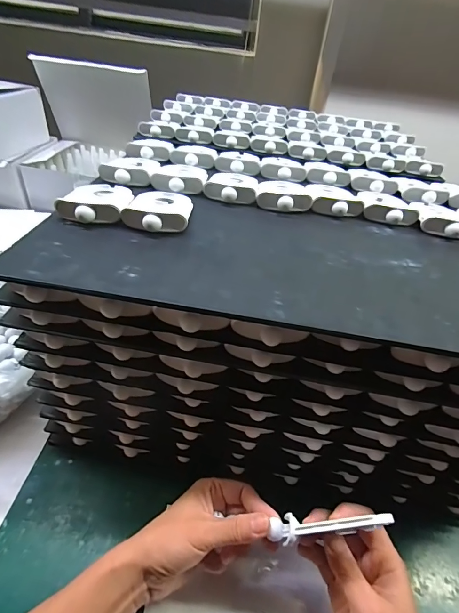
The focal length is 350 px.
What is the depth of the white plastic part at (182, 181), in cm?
41.1
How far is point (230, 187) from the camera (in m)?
0.400
